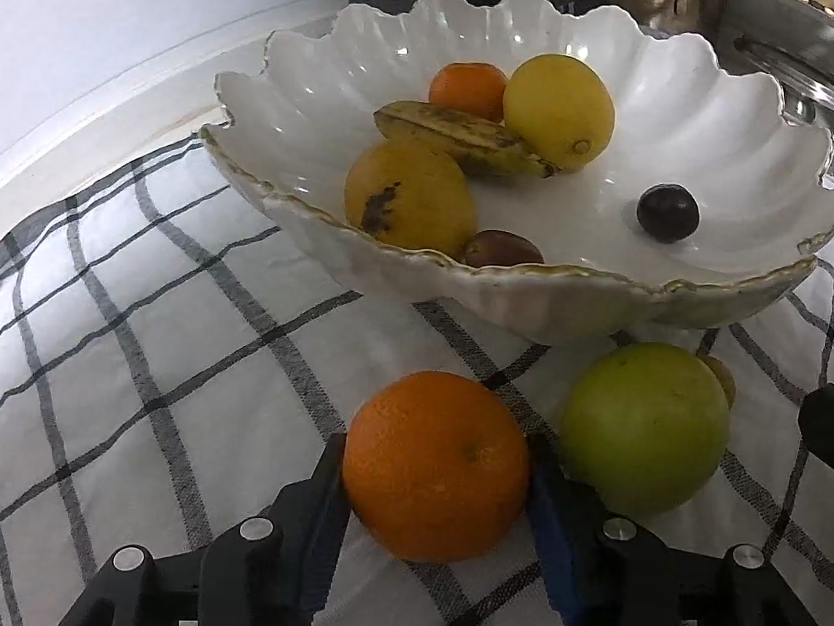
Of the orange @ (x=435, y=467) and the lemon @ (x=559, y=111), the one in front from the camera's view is the orange.
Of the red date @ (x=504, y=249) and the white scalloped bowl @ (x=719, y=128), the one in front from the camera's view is the red date.
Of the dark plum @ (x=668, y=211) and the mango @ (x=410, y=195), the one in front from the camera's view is the mango.
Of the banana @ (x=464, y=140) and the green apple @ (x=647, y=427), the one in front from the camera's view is the green apple.
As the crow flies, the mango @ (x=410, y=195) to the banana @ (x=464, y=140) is 2.8 in.
